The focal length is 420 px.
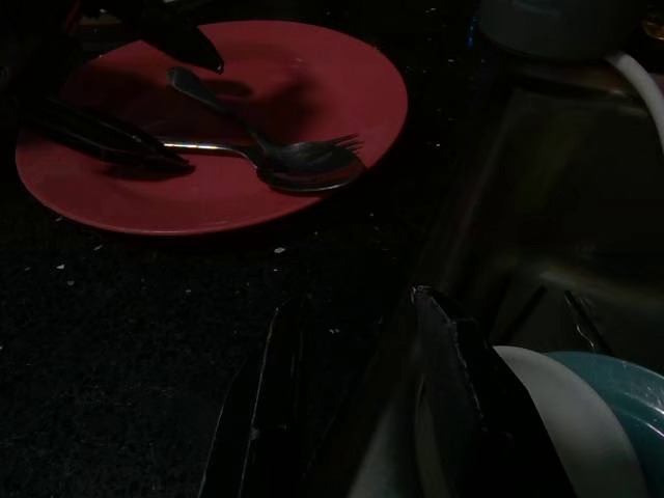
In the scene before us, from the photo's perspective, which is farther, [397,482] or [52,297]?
[52,297]

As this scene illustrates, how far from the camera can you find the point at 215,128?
243 millimetres

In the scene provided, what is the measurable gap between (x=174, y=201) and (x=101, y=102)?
9.8 cm

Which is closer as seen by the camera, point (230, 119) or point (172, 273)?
point (172, 273)

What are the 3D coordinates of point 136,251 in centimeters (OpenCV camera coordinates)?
(-8.9, 0.8, 18.6)

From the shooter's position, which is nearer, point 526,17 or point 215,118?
point 215,118

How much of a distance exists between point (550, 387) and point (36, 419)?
25.6cm

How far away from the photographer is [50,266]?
183 mm

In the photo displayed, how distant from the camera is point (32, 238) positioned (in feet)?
0.638

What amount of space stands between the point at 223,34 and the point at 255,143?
11.8 cm

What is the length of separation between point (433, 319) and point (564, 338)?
33.8 cm

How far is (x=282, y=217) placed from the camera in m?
0.184

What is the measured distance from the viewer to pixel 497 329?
1.226 feet

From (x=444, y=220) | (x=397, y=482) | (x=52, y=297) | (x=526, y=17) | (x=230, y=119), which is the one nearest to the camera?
(x=397, y=482)

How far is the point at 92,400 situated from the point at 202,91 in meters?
0.177

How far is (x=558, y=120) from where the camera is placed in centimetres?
31.0

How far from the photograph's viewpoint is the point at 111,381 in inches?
5.71

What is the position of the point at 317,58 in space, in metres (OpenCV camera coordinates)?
(-0.011, -0.116, 0.277)

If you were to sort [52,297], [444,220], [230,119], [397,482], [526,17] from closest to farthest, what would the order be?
[397,482], [52,297], [444,220], [230,119], [526,17]

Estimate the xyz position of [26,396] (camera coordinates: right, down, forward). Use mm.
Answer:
(-107, 57, 142)

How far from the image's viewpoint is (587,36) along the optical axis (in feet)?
0.949

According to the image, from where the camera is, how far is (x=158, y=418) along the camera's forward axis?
0.136m
